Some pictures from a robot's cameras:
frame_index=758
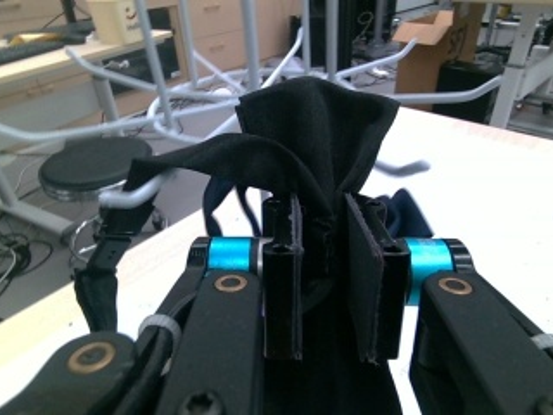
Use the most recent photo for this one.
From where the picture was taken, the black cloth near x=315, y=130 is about eleven centimetres away.
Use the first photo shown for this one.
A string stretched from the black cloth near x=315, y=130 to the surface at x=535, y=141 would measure sixty-six centimetres.
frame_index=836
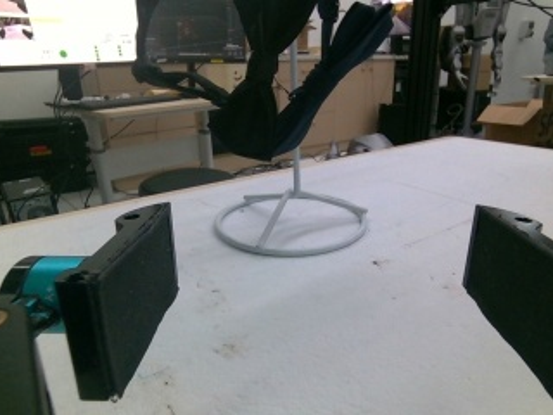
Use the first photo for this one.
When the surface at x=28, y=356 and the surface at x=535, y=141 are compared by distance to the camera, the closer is the surface at x=28, y=356.
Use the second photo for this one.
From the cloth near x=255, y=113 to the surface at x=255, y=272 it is eleven centimetres.
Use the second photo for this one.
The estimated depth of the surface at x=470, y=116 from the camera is three hundred forty-seven centimetres.
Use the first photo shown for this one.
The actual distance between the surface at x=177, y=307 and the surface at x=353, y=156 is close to seven centimetres.
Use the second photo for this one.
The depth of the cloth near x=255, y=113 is twenty-three centimetres.
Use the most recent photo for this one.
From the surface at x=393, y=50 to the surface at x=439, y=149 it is three hundred thirty-nine centimetres.
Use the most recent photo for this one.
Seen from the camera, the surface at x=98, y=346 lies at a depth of seven centimetres.
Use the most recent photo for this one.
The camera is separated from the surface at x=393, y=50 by three hundred fifty-five centimetres.
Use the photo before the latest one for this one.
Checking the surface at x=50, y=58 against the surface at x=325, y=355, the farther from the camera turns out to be the surface at x=50, y=58.
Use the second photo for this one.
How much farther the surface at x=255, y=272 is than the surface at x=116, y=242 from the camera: eighteen centimetres.
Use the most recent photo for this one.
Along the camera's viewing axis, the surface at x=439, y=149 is fifty-nine centimetres out.
